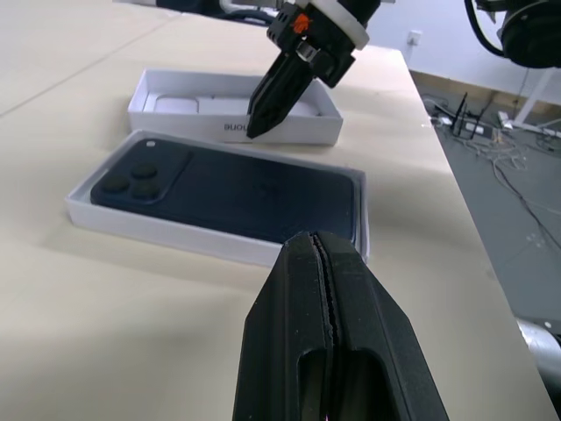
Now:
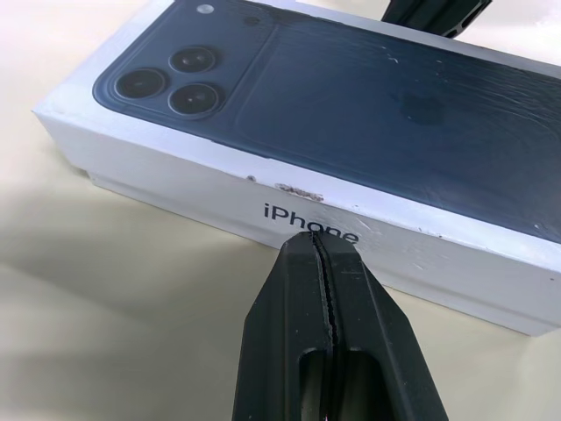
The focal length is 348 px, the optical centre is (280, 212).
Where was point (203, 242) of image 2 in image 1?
[153, 250]
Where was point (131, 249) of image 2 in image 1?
[104, 258]
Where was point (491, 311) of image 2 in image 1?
hidden
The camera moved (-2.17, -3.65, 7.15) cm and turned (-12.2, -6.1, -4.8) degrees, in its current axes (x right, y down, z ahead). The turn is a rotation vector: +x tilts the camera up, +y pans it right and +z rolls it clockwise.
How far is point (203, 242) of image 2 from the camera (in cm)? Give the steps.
Match in image 1: (153, 250)
Lens distortion: small
Corrected for the turn = (153, 250) rotated by (12.2, 6.1, 4.8) degrees = (194, 167)
Disparity in y = 167 - 242 = -75 px
Pixels from centre = 167 - 212 = -45 px
Depth = (focal length * move down - pixels from centre * move ahead) / disparity = (348 * (-3.65) - (-45) * 7.15) / (-75) = (-1270.2 - (-321.75)) / (-75) = -948.45 / (-75) = 12.6 cm
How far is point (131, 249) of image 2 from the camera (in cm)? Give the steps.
Match in image 1: (104, 258)
Lens distortion: small
Corrected for the turn = (104, 258) rotated by (12.2, 6.1, 4.8) degrees = (149, 170)
Disparity in y = 170 - 249 = -79 px
Pixels from centre = 170 - 212 = -42 px
Depth = (focal length * move down - pixels from centre * move ahead) / disparity = (348 * (-3.65) - (-42) * 7.15) / (-79) = (-1270.2 - (-300.3)) / (-79) = -969.9 / (-79) = 12.3 cm
